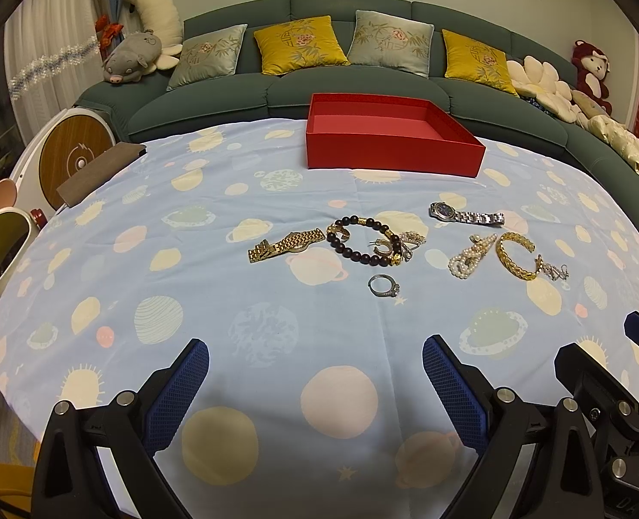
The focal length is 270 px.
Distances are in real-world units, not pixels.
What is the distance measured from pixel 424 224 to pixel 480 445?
0.225 meters

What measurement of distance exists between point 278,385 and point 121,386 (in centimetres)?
12.4

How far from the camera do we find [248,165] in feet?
1.128

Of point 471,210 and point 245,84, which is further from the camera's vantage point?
point 245,84

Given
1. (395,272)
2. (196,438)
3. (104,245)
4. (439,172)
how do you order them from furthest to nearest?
1. (439,172)
2. (104,245)
3. (395,272)
4. (196,438)

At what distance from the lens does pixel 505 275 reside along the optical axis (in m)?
0.203

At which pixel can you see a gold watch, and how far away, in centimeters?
[286, 245], 23.4 centimeters

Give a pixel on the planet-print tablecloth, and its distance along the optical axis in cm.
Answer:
(213, 245), 23.8 cm

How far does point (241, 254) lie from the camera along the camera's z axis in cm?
22.9

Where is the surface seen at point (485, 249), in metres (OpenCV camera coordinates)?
(0.157, -0.011, 0.219)

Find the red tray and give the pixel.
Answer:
(391, 152)

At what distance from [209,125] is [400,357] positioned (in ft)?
3.573

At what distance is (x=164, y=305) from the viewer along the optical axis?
0.628ft

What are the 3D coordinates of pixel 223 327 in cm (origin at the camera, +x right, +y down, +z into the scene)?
(-6.9, 4.9, 18.0)

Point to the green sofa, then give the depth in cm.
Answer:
[359,86], 83.9 cm

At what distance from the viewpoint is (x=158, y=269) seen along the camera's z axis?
21.9cm

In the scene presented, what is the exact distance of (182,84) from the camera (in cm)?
105.2

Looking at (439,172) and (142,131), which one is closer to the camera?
(439,172)

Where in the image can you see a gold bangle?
[515, 256]

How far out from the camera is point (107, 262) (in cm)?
22.8

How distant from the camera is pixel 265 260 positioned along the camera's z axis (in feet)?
0.731

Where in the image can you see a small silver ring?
(384, 286)

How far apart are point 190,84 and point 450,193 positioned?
1348 millimetres
